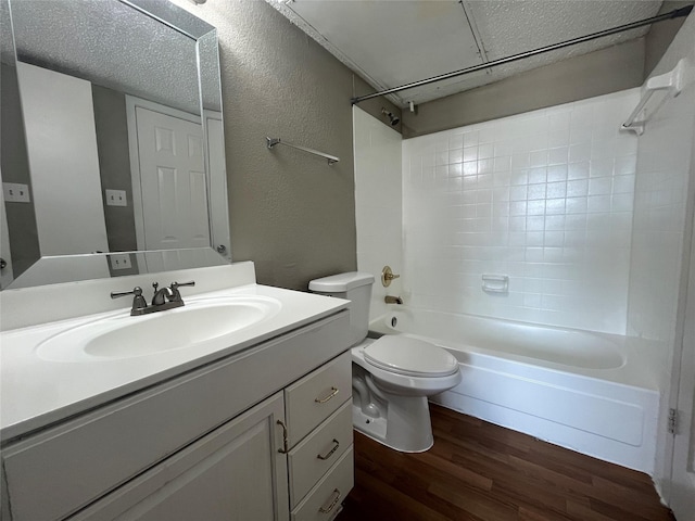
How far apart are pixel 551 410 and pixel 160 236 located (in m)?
1.91

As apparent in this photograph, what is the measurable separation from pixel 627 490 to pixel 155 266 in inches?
79.4

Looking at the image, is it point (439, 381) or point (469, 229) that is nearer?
point (439, 381)

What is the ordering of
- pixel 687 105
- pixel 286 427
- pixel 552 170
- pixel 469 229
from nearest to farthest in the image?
pixel 286 427, pixel 687 105, pixel 552 170, pixel 469 229

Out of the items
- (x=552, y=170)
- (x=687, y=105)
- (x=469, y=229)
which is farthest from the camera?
(x=469, y=229)

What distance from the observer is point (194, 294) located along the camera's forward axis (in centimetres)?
102

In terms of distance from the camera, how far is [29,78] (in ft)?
2.32

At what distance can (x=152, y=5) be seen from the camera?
3.01 ft

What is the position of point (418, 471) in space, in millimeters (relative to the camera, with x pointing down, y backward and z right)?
(951, -1238, 320)

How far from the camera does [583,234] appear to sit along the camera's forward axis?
1787mm

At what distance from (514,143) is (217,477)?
2.40 meters

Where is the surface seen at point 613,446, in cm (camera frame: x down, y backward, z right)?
(85, -125, 121)

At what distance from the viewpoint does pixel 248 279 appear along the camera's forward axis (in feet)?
3.91

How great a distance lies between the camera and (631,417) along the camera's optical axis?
1.21 meters

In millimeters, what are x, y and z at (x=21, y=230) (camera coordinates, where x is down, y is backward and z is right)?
(-75, -694, -824)

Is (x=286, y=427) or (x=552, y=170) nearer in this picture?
(x=286, y=427)

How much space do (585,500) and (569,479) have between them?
10 cm

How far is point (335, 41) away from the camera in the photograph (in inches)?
59.3

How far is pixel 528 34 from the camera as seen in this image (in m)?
1.47

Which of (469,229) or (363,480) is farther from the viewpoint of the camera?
(469,229)

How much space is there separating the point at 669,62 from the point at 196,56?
203 centimetres

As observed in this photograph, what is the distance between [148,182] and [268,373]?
764 mm

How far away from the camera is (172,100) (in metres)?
0.99
